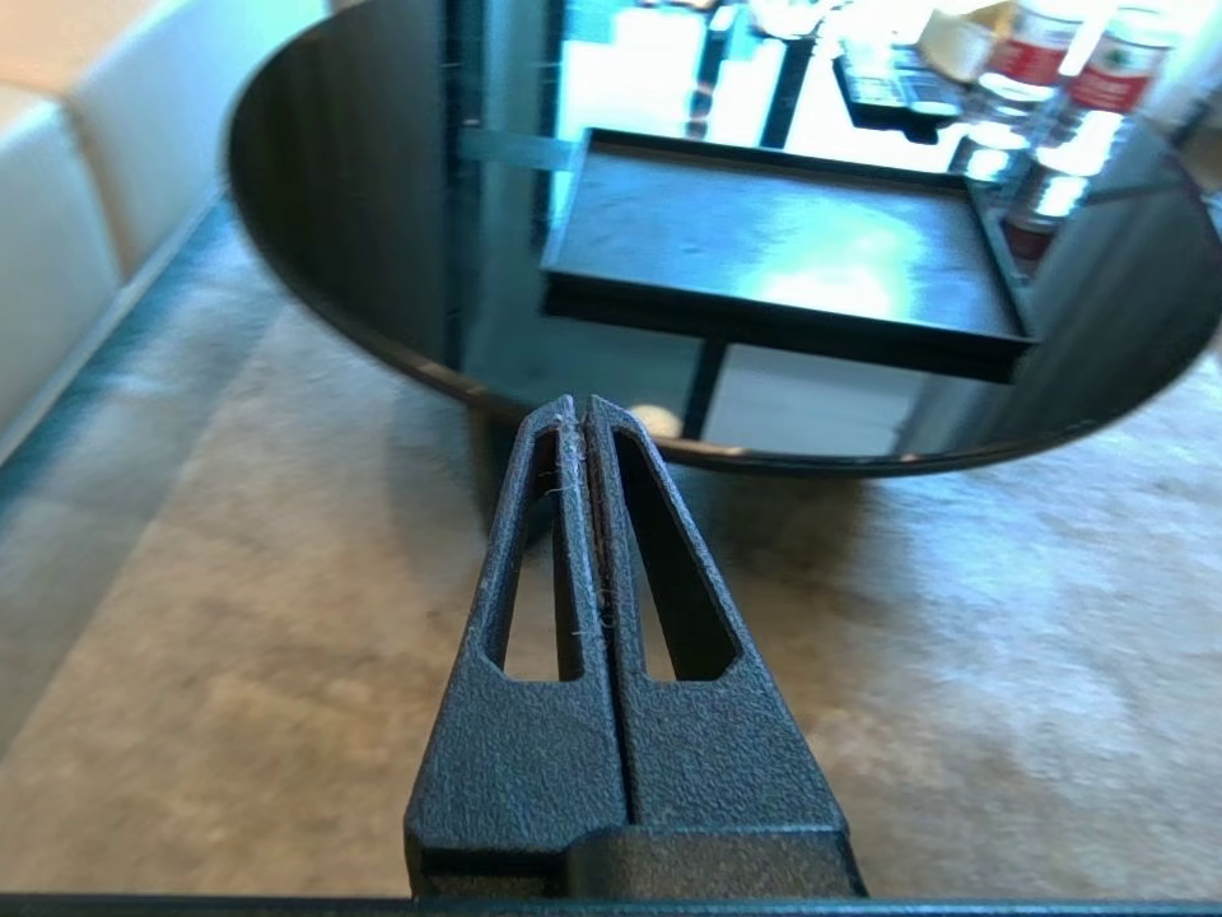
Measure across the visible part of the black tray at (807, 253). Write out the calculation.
Actual size ≈ 35.7 cm
Opposite edges: (564, 218), (1016, 284)
Size in pixels = √((1016 − 564)² + (284 − 218)²) = 457 px
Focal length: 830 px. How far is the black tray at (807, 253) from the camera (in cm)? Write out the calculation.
Depth = focal length × actual size ÷ size in pixels = 830 × 35.7 ÷ 457 = 64.8 cm
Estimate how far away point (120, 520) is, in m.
1.010
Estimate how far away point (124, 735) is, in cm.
82.0
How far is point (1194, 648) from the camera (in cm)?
94.4
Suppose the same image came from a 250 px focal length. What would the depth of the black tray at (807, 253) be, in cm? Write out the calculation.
Depth = focal length × actual size ÷ size in pixels = 250 × 35.7 ÷ 457 = 19.5 cm
